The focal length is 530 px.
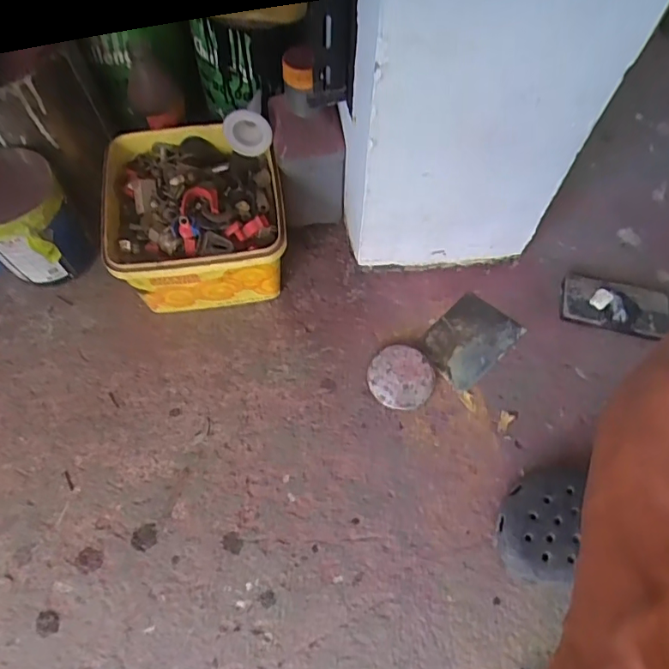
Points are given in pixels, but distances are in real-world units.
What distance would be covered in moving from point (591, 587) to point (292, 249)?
53.9cm

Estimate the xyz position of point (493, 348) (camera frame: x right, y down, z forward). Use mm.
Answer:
(194, 17, 643)

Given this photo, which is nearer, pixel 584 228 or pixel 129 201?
pixel 129 201

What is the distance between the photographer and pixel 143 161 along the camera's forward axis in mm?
650

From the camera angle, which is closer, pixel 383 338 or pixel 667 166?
pixel 383 338

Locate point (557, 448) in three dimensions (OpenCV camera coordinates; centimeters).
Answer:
(25.2, 12.8, 59.4)

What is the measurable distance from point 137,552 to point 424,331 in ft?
1.334

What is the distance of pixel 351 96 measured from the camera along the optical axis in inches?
21.38

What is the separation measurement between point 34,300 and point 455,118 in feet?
1.823

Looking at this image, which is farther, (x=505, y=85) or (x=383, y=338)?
(x=383, y=338)

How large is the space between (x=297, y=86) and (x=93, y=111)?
280 mm

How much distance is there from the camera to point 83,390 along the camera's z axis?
0.624 metres

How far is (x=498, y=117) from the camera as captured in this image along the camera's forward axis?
45.9cm

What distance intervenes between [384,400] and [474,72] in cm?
35.7

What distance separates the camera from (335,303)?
67.3cm

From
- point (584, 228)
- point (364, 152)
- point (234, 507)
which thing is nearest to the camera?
point (364, 152)

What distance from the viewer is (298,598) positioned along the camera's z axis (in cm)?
53.0

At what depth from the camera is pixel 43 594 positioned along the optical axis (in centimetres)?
53.2

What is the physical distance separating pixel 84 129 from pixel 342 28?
0.361 metres

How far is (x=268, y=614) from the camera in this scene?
52.3 cm

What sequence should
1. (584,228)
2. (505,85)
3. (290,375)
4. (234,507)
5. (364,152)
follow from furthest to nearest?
1. (584,228)
2. (290,375)
3. (234,507)
4. (364,152)
5. (505,85)

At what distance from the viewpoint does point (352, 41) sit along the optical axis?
1.597ft

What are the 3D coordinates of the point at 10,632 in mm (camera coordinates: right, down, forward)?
(-318, 293, 518)
